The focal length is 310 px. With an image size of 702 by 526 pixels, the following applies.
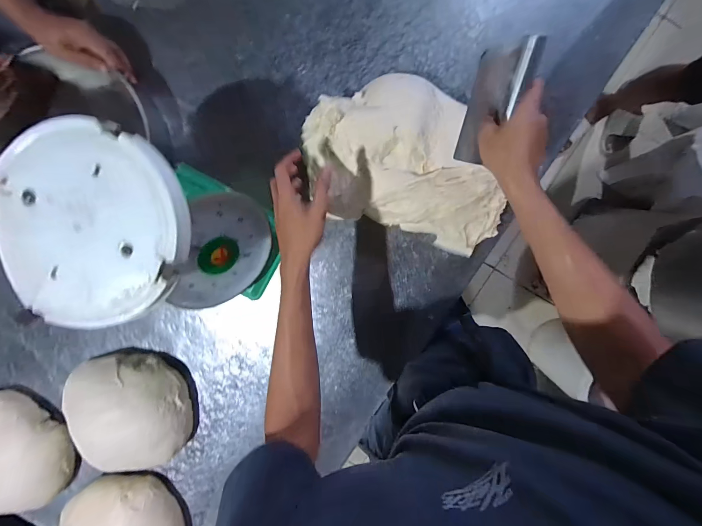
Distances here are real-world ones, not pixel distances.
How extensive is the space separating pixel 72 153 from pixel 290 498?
16.59 inches

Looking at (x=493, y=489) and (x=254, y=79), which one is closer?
(x=493, y=489)

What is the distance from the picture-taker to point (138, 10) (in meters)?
0.58

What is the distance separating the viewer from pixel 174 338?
64.5 centimetres

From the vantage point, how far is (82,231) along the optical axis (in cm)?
35.6

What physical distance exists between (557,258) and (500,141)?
0.493ft

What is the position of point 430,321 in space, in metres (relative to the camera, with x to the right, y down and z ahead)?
(0.160, 0.117, 0.631)

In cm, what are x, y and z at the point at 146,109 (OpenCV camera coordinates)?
(-38.9, -29.4, 59.7)

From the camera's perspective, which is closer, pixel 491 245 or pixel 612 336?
pixel 612 336

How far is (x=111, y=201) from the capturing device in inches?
13.91

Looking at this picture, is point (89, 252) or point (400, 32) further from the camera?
point (400, 32)

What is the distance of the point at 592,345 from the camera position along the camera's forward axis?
342 millimetres

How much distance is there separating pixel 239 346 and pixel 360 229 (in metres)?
0.34

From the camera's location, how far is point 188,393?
0.65 meters

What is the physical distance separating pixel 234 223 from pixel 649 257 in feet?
3.96

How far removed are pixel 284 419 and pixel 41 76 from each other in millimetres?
855

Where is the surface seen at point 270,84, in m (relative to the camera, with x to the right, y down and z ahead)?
(-0.149, -0.333, 0.583)

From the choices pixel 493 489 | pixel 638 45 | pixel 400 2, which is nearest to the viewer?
pixel 493 489

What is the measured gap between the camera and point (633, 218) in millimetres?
1216

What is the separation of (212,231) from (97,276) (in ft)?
0.52

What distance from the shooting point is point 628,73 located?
129.3 centimetres

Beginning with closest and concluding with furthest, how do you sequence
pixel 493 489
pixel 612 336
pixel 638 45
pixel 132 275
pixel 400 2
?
pixel 493 489
pixel 612 336
pixel 132 275
pixel 400 2
pixel 638 45

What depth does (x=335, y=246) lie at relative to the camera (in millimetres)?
614
